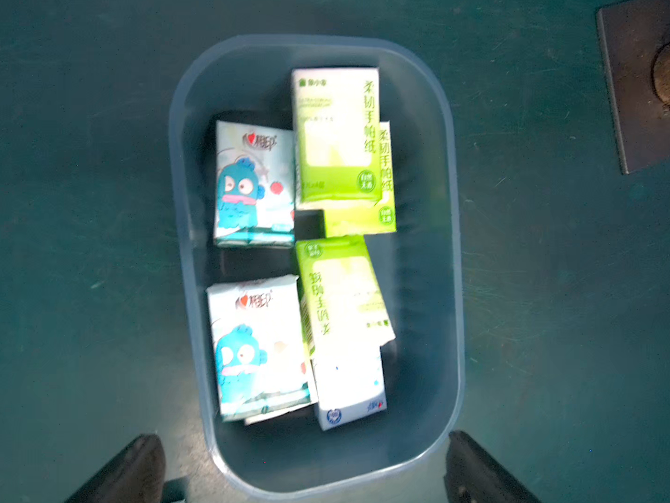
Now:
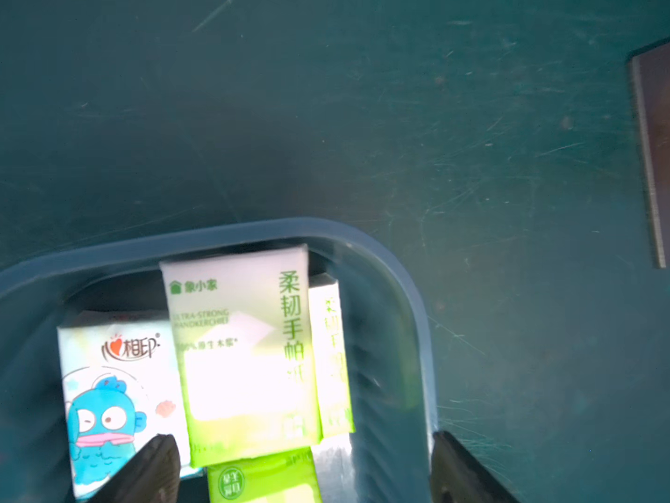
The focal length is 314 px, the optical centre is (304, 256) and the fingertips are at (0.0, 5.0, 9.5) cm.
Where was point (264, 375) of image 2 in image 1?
[351, 142]
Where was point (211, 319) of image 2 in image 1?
[322, 103]
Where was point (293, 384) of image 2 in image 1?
[367, 152]
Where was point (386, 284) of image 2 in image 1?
[429, 104]
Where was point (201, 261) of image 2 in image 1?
[318, 69]
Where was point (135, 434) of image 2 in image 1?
[257, 200]
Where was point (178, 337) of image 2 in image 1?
[302, 113]
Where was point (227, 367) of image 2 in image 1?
[328, 134]
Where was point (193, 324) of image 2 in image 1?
[311, 105]
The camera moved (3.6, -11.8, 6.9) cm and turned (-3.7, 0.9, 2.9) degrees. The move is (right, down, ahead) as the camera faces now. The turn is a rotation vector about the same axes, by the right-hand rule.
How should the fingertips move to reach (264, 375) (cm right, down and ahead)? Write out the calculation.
In image 1: (351, 142)
Lens distortion: small
Corrected for the turn = (351, 142) rotated by (3.7, -0.9, -2.9) degrees = (341, 117)
Disparity in y = 117 − 375 = -258 px
Pixels from centre = 117 − 256 = -139 px
Depth = (focal length × move down − pixels from centre × move ahead) / disparity = (314 × (-11.8) − (-139) × 6.9) / (-258) = (-3705.2 − (-959.1)) / (-258) = -2746.1 / (-258) = 10.6 cm
Right of the camera ≈ -1.4 cm
Down from the camera ≈ 3.8 cm
From the fingertips = (right, down, depth) − fingertips = (-1.4, 3.8, 10.6) − (0.0, 5.0, 9.5) = (-1.4, -1.2, 1.1) cm
Is that point where the fingertips would close? no
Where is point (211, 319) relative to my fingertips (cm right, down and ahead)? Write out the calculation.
In image 1: (322, 103)
Lens distortion: small, but non-square pixels can throw off triangulation
Depth by eye ≈ 11.2 cm
Right of the camera = (x − centre x) × depth / focal length = (211 − 304) × 11.2 / 314 = -3.3 cm
Down from the camera = (y − centre y) × depth / focal length = (319 − 256) × 11.2 / 314 = 2.2 cm
From the fingertips = (right, down, depth) − fingertips = (-3.3, 2.2, 11.2) − (0.0, 5.0, 9.5) = (-3.3, -2.8, 1.7) cm
Is that point where the fingertips would close? no
